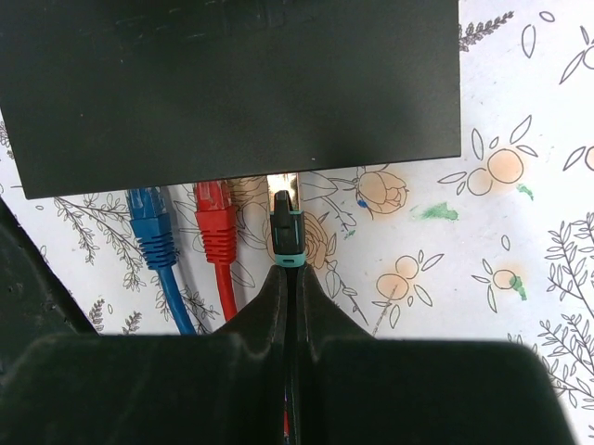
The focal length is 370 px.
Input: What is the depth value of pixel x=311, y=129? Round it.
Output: 11 centimetres
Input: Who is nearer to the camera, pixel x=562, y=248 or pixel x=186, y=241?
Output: Pixel x=562, y=248
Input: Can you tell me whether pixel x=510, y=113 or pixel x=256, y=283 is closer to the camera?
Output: Pixel x=510, y=113
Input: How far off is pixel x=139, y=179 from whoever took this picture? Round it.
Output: 13 centimetres
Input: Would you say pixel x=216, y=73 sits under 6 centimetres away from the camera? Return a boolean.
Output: False
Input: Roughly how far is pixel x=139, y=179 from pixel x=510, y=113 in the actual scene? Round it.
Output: 13 centimetres
